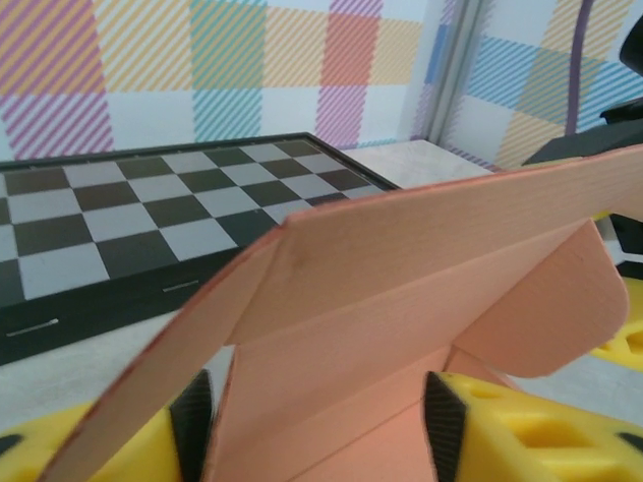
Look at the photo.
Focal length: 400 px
Query: For this image, determine the depth of the surface at column 37, row 318. Report lengths in cm.
Result: 20.5
Query: For this image, determine the depth of the surface at column 166, row 23. Report lengths in cm.
Result: 38.2
Query: For this image, determine the depth of the surface at column 631, row 198. Report lengths in cm.
Result: 14.4
